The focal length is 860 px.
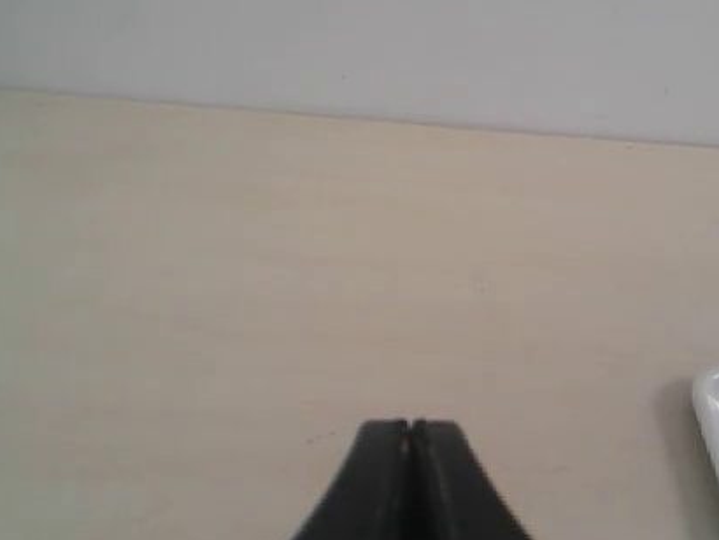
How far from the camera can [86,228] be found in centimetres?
51.1

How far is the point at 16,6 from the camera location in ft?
2.076

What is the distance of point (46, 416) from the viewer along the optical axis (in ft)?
1.253

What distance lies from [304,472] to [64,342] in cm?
14.2

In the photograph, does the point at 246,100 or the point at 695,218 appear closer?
the point at 695,218

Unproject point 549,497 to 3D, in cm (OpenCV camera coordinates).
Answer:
(7.9, 9.4, 35.7)

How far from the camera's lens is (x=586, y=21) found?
619 millimetres

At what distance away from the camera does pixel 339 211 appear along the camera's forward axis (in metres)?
0.547

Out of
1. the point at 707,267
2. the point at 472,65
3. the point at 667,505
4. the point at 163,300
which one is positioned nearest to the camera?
the point at 667,505

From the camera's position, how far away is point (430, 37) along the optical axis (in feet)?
2.069

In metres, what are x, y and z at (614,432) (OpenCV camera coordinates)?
(0.117, 0.074, 0.391)

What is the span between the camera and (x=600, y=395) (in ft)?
1.349

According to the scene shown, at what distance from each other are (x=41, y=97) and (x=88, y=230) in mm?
200

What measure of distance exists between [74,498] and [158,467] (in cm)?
3.3

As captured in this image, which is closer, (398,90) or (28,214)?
(28,214)

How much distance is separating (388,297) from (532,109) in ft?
0.865

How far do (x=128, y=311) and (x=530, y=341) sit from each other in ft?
0.676

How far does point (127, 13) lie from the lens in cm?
63.2

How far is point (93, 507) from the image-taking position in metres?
0.343

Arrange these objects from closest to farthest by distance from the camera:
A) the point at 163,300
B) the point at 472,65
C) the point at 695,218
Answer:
the point at 163,300
the point at 695,218
the point at 472,65

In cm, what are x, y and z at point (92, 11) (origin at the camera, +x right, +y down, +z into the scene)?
(-19.1, -18.6, 63.3)

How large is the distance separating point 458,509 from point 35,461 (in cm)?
30.9

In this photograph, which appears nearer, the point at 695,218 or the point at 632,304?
the point at 632,304
